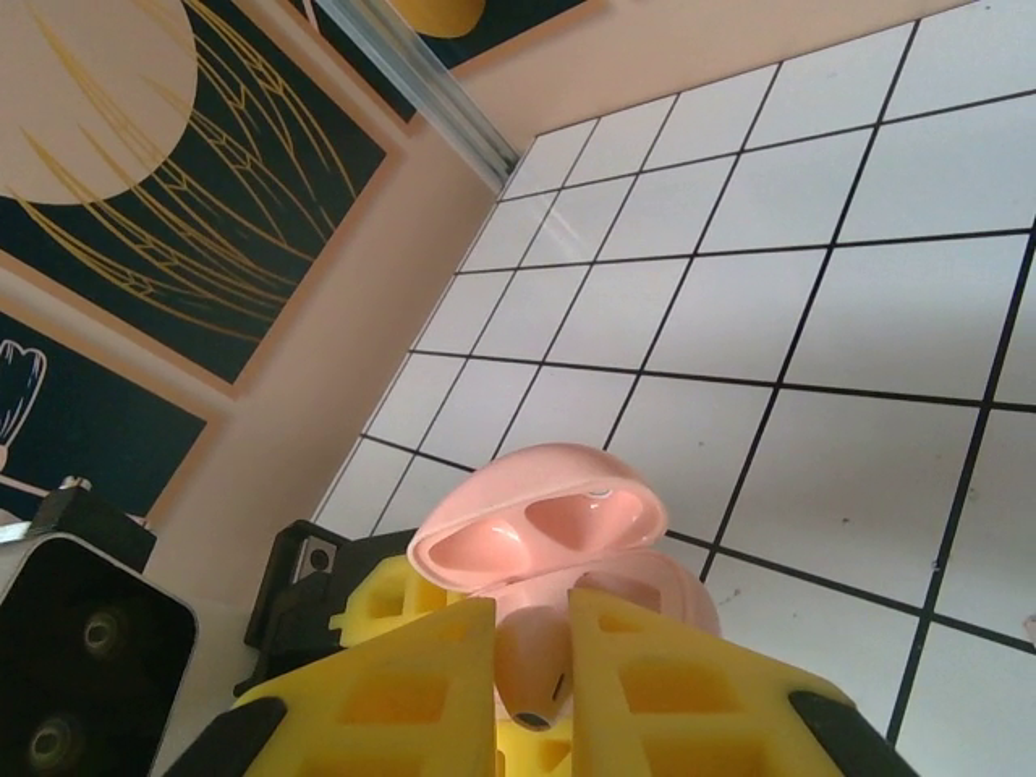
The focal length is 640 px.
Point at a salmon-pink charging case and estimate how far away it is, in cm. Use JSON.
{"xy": [552, 518], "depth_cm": 10.9}
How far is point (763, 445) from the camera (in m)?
0.348
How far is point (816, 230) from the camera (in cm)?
40.2
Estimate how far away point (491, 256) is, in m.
0.666
